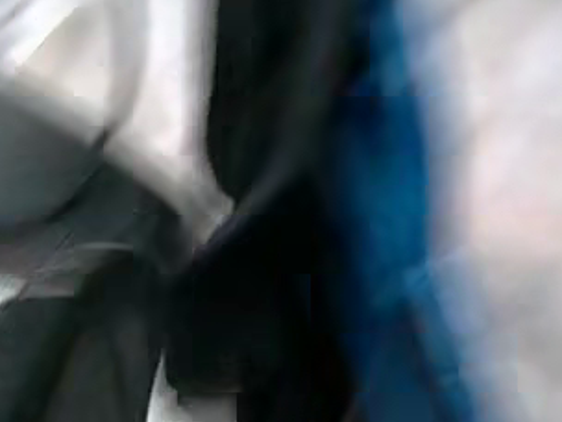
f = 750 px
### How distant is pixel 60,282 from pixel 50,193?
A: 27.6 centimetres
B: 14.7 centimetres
A

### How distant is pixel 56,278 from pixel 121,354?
1.0 centimetres

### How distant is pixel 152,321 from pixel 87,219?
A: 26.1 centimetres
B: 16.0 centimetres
A

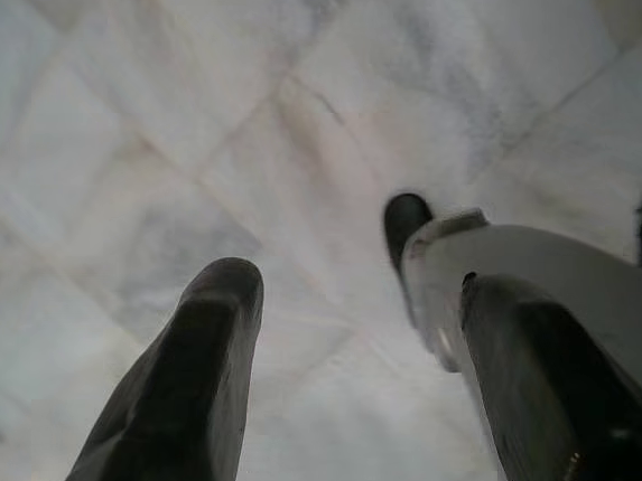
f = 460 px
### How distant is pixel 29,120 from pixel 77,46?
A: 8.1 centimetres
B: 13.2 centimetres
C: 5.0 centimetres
B

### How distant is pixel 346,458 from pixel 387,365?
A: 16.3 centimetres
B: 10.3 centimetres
A

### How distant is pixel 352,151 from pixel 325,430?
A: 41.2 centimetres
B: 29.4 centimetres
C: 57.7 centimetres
A

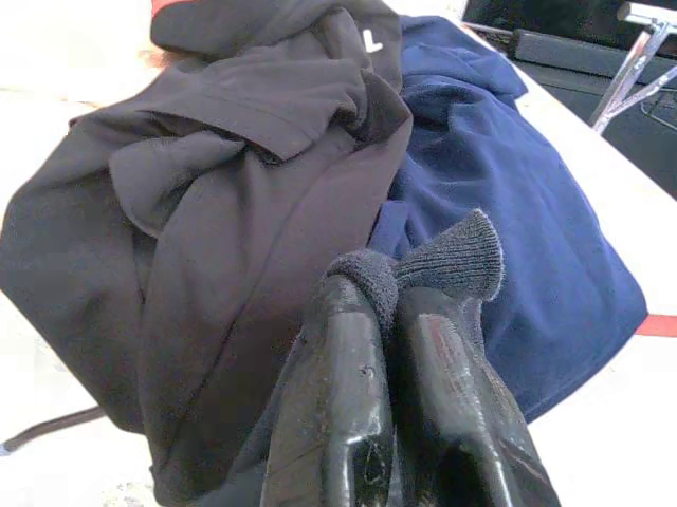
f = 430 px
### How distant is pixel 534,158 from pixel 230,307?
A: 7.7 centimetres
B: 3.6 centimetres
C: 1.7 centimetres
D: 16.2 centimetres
D

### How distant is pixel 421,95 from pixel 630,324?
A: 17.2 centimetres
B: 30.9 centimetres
A

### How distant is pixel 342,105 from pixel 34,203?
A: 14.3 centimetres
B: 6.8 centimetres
A

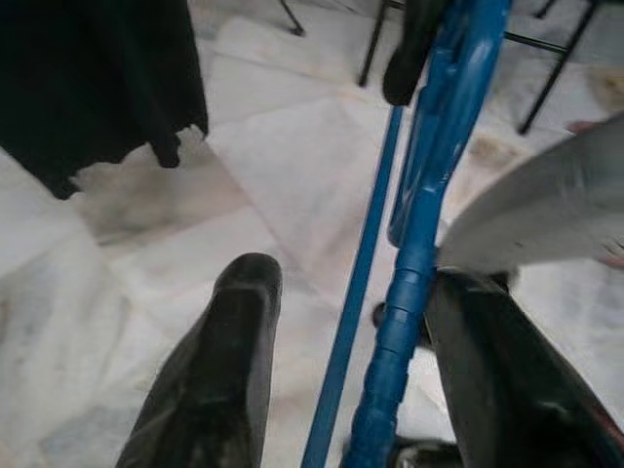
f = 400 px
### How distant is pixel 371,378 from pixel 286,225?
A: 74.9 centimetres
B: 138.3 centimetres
A

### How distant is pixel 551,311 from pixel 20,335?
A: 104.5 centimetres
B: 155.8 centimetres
A

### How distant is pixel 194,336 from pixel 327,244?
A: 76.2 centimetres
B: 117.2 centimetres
A

